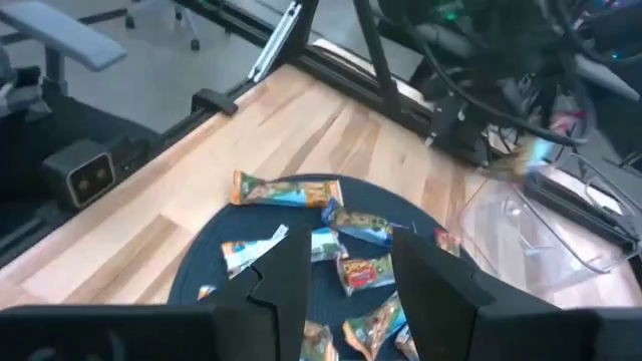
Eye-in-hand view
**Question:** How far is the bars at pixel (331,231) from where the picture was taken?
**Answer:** Approximately 372 millimeters

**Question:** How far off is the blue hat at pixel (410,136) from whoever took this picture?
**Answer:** No blue hat in view

